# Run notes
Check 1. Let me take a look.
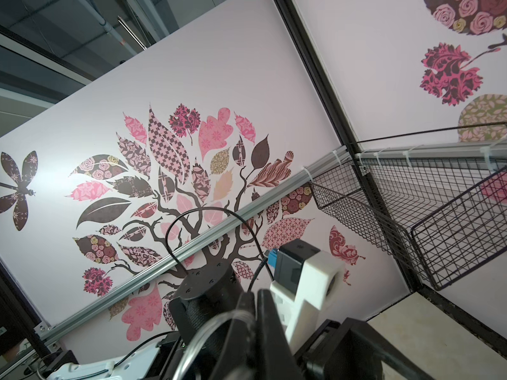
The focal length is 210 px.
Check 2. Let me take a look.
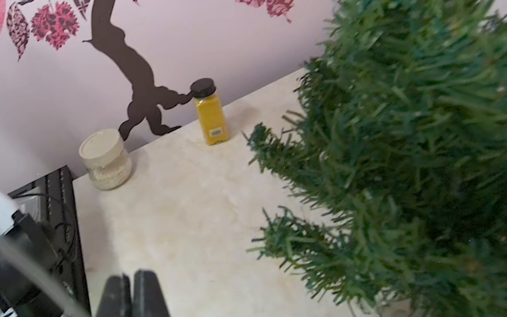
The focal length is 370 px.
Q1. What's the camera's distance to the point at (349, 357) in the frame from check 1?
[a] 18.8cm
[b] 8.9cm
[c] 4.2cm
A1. [a] 18.8cm

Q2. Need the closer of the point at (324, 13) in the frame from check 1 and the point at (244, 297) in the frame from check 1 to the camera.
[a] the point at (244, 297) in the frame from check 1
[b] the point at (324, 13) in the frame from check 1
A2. [a] the point at (244, 297) in the frame from check 1

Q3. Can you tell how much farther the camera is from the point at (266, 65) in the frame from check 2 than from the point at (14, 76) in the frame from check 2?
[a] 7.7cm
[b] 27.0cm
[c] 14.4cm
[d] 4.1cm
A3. [b] 27.0cm

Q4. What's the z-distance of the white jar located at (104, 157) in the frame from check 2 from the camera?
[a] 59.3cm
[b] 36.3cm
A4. [a] 59.3cm

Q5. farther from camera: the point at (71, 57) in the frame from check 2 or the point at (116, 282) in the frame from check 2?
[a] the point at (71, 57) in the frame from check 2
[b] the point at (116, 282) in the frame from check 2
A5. [a] the point at (71, 57) in the frame from check 2

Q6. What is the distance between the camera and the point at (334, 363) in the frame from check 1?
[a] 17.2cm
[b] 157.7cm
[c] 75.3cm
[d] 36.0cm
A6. [a] 17.2cm

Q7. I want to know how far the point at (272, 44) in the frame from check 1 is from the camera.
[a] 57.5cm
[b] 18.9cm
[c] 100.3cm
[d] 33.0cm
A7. [a] 57.5cm

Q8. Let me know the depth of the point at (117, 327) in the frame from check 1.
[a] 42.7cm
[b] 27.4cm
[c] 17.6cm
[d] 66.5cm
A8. [d] 66.5cm

